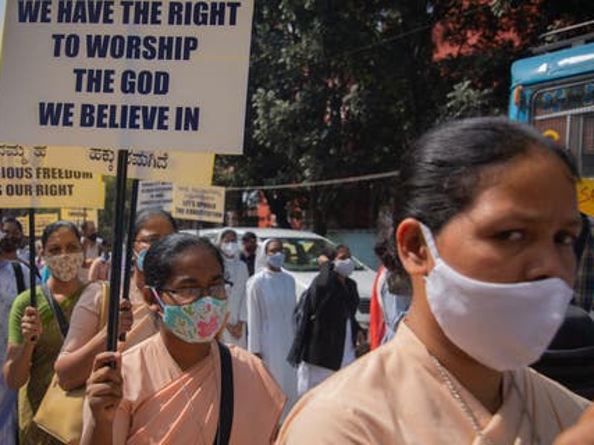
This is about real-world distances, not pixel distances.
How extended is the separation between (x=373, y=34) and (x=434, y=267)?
18.3 m

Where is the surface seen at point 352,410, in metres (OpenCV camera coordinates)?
(0.10, 0.33, 1.35)

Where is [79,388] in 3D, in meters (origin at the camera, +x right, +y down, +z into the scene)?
(-0.96, 0.73, 3.33)

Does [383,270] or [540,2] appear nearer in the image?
[383,270]

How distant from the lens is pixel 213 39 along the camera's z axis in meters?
2.87

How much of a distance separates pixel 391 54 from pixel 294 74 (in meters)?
3.27

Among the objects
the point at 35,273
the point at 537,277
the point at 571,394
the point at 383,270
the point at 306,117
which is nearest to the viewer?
the point at 537,277

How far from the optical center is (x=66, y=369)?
3264 millimetres

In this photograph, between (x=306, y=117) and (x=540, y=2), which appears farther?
(x=306, y=117)

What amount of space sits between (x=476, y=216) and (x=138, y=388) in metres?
1.57

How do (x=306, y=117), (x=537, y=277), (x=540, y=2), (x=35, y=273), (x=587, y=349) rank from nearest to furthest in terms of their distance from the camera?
(x=537, y=277) → (x=587, y=349) → (x=35, y=273) → (x=540, y=2) → (x=306, y=117)

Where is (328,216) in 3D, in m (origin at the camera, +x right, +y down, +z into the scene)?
(1.05, -0.21, 25.37)

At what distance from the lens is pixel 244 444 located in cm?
262

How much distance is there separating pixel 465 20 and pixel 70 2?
1726cm

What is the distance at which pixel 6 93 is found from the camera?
2.76m

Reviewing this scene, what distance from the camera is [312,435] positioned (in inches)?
53.5

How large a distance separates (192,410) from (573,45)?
5.67m

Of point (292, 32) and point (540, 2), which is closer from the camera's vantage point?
point (540, 2)

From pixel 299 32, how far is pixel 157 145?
1751 cm

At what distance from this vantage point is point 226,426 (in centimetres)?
261

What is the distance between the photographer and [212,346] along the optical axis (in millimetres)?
2857

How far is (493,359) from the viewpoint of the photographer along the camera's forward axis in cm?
140

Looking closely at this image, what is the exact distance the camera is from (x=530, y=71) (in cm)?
724
